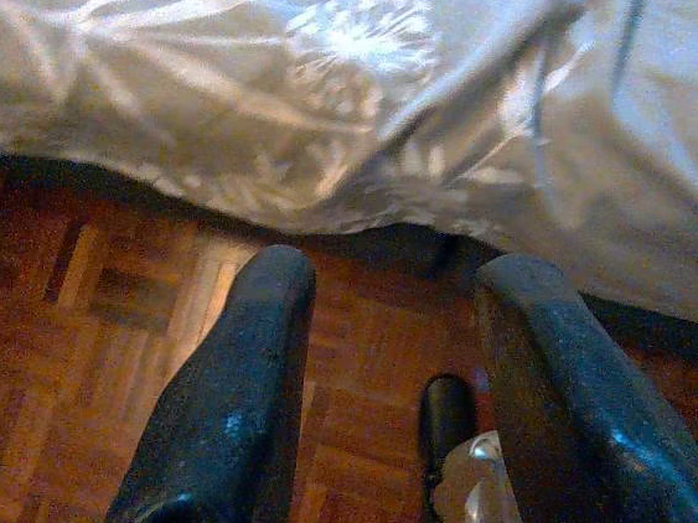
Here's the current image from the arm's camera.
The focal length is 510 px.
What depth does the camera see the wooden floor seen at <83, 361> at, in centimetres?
71.1 cm or so.

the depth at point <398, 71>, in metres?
0.268 m.

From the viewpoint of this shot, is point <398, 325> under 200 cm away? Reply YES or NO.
YES

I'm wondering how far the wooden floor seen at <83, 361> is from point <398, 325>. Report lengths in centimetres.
Looks like 44.5 cm.

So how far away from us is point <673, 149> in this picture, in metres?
About 0.251 m from the camera.

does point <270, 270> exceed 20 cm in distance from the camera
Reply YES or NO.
NO

